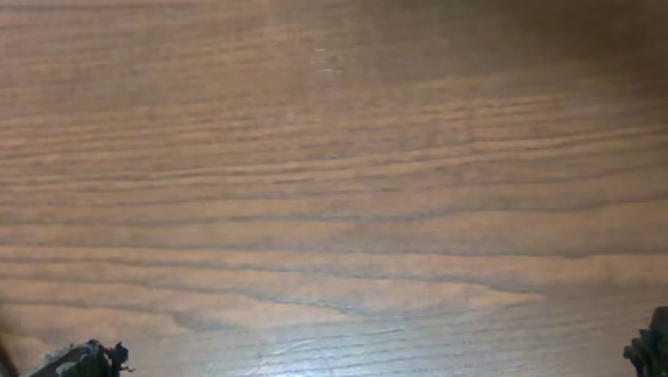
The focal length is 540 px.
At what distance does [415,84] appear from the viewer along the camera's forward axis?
303 mm

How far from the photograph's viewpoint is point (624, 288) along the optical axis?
0.938ft

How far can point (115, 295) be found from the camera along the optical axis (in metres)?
0.32

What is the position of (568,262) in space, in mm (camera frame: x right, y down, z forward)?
(130, 41, 290)

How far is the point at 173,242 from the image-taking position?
31.4cm

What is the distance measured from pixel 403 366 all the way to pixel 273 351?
74 millimetres

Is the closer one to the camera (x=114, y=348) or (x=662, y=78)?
(x=662, y=78)

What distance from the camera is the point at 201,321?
0.31m

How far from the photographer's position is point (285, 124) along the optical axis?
1.018ft

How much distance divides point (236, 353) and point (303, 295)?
51 millimetres

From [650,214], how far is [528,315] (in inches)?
3.44

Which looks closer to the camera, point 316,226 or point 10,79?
point 316,226

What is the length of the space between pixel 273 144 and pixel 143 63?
93 mm

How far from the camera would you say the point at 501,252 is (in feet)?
0.96

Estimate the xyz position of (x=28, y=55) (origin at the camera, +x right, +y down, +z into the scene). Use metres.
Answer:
(-0.184, -0.081, 0.329)

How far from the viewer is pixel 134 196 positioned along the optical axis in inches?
12.52

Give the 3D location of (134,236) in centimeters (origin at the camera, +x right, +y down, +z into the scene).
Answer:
(-11.6, 2.8, 31.7)

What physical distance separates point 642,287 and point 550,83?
0.405 feet

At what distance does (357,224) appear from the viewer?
303 millimetres

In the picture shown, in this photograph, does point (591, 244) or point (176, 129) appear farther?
point (176, 129)

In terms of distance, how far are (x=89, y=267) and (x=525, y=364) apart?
10.05 inches
